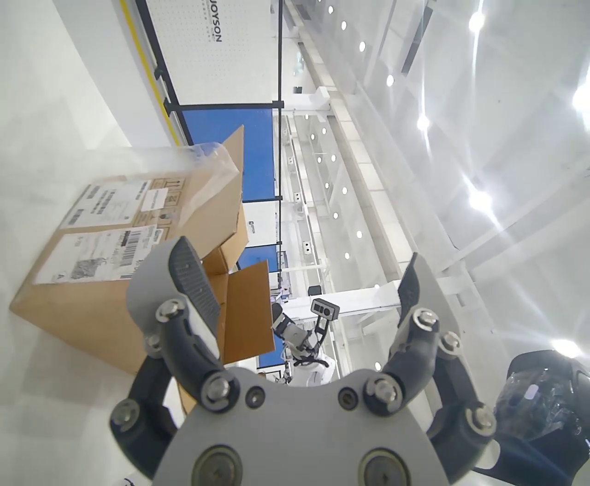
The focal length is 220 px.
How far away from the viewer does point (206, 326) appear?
0.286 ft

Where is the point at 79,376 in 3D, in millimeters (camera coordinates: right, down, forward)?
(-304, 183, 276)

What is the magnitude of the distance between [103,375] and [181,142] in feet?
9.039

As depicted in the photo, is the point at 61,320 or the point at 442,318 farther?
the point at 61,320

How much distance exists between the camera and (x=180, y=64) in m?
1.841

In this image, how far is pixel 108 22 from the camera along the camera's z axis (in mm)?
1233

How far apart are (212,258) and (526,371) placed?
742 mm

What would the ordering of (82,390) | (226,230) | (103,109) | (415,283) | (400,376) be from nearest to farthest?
1. (400,376)
2. (415,283)
3. (226,230)
4. (82,390)
5. (103,109)

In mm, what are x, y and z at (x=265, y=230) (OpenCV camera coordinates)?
(-677, -242, 4207)

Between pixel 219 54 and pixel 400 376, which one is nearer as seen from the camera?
pixel 400 376

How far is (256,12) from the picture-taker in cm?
162.1

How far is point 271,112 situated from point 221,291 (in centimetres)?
236.5

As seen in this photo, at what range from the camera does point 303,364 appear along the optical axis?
50.0 centimetres

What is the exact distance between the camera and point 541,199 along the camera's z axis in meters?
2.983

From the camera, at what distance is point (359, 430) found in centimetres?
5.1

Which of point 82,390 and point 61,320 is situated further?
point 82,390

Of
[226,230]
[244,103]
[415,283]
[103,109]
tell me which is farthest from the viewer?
[244,103]

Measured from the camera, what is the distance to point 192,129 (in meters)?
2.361

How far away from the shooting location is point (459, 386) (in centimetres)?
6.8

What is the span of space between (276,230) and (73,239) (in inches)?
157.31

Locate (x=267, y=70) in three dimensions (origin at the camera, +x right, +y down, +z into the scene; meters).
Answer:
(-0.322, -1.619, 1.999)

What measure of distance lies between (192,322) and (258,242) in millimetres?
4534

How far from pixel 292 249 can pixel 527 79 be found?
6176mm
